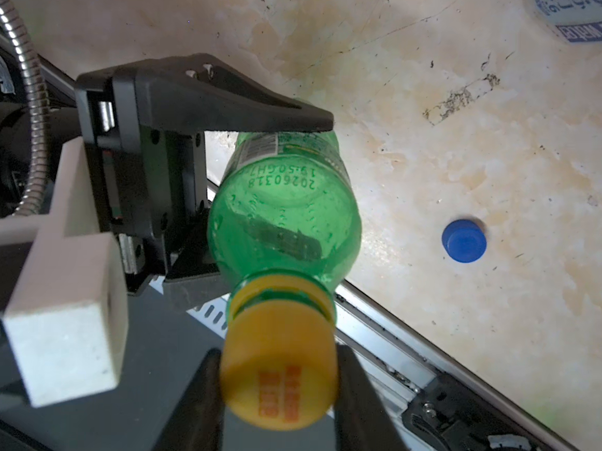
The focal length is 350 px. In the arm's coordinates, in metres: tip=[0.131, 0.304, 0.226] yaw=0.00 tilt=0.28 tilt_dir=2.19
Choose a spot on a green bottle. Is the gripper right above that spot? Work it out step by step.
Green bottle: at (285, 225)
Spot straight below the gripper: (282, 372)
Offset right in the image ≈ -0.004 m
Offset up in the image ≈ 0.029 m
Image right, in the arm's axes = (cos(yaw), sin(yaw)) = (cos(0.00), sin(0.00)) = (1.000, 0.000)
Image up, in the arm's axes = (-sin(yaw), cos(yaw)) = (0.000, 1.000)
Move = offset right × image right + offset up × image up = -0.004 × (1.000, 0.000) + 0.029 × (0.000, 1.000) = (-0.004, 0.029) m
New position = tip + move = (0.131, 0.304) + (-0.004, 0.029) = (0.127, 0.333) m
Length of the move = √((-0.004)² + 0.029²) = 0.029 m
Lined up (within 0.02 m)? 0.029 ≥ 0.02, so no
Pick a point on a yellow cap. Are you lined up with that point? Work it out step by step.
Yellow cap: at (278, 369)
Spot straight below the gripper: (282, 372)
Offset right in the image ≈ 0.002 m
Offset up in the image ≈ 0.015 m
Image right, in the arm's axes = (cos(yaw), sin(yaw)) = (cos(0.00), sin(0.00)) = (1.000, 0.000)
Image up, in the arm's axes = (-sin(yaw), cos(yaw)) = (0.000, 1.000)
Move = offset right × image right + offset up × image up = 0.002 × (1.000, 0.000) + 0.015 × (0.000, 1.000) = (0.002, 0.015) m
New position = tip + move = (0.131, 0.304) + (0.002, 0.015) = (0.133, 0.319) m
Length of the move = √(0.002² + 0.015²) = 0.015 m
Lined up (within 0.02 m)? 0.015 < 0.02, so yes
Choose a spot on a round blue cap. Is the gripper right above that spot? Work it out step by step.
Round blue cap: at (464, 242)
Spot straight below the gripper: (282, 372)
Offset right in the image ≈ 0.118 m
Offset up in the image ≈ -0.047 m (measured parallel to the ground, though from here the point appears above the landing spot)
Image right, in the arm's axes = (cos(yaw), sin(yaw)) = (cos(0.00), sin(0.00)) = (1.000, 0.000)
Image up, in the arm's axes = (-sin(yaw), cos(yaw)) = (0.000, 1.000)
Move = offset right × image right + offset up × image up = 0.118 × (1.000, 0.000) + (-0.047) × (0.000, 1.000) = (0.118, -0.047) m
New position = tip + move = (0.131, 0.304) + (0.118, -0.047) = (0.249, 0.257) m
Length of the move = √(0.118² + (-0.047)²) = 0.127 m
Lined up (within 0.02 m)? 0.127 ≥ 0.02, so no
